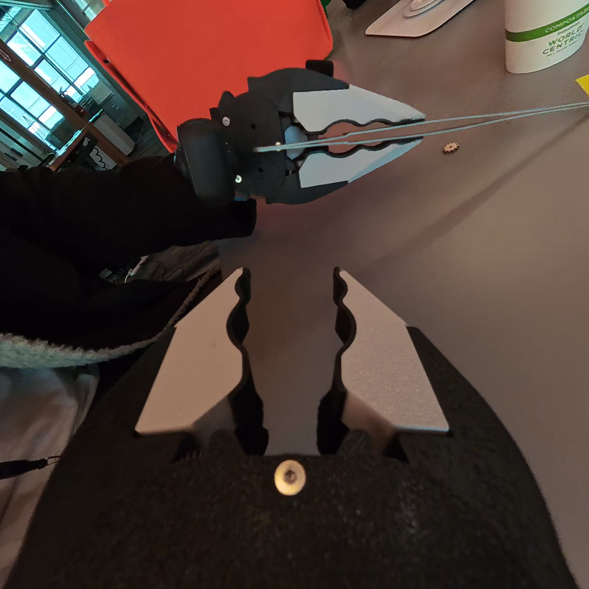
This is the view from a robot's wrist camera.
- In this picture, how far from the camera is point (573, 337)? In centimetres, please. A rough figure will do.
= 16
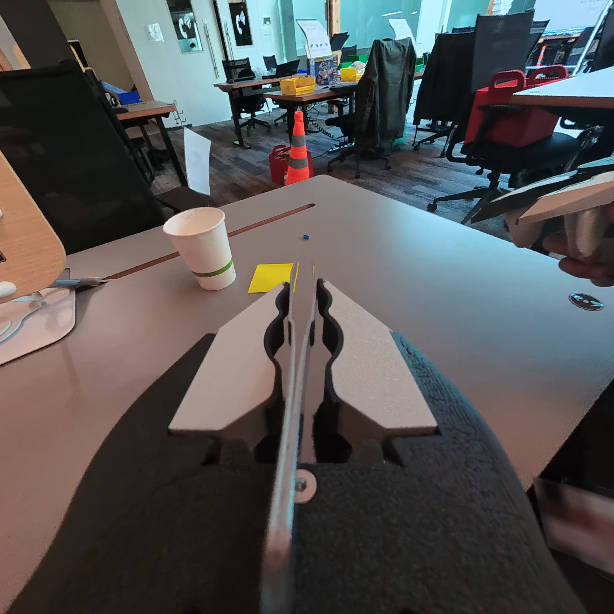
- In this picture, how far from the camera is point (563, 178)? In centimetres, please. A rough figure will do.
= 25
